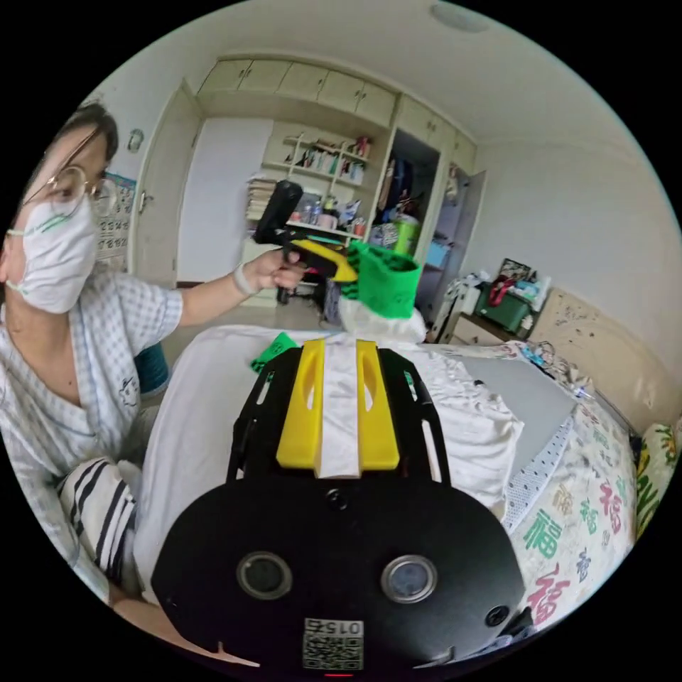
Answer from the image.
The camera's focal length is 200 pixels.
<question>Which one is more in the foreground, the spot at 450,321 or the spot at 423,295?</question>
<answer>The spot at 450,321 is nearer the lens.</answer>
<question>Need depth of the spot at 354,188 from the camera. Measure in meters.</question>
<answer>Looks like 2.13 m.</answer>
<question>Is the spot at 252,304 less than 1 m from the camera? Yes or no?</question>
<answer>no</answer>
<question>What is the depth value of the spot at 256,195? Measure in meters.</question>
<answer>Somewhere near 1.53 m.</answer>
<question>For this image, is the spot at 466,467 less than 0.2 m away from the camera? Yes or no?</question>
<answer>no</answer>
